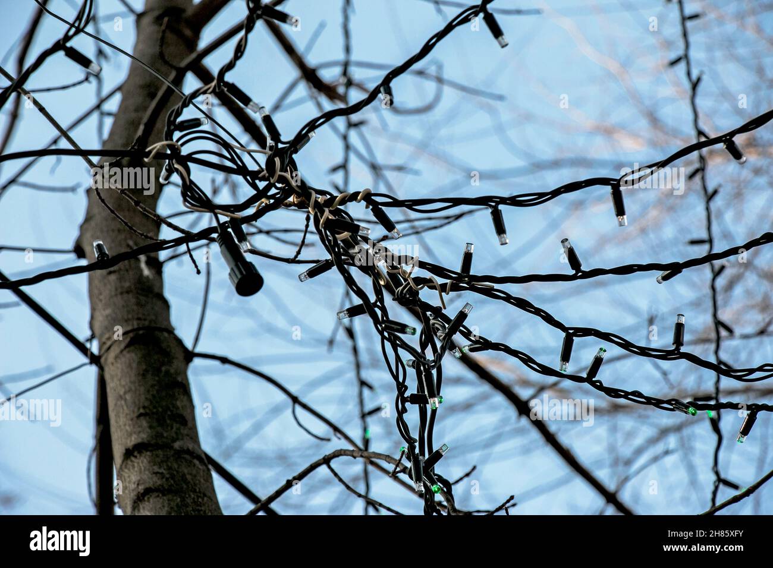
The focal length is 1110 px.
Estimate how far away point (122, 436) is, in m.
1.33
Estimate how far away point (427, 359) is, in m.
1.11
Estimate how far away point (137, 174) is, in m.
1.46
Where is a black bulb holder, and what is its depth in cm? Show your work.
Position in the image: (239, 266)
Opposite edges: (220, 232), (254, 294)
Apparent span = √((254 - 220)² + (294 - 232)²) = 71 px
Real span ≈ 7.0 cm
Depth = focal length · real span / apparent span = 1110 · 7.0 / 71 = 109.4 cm
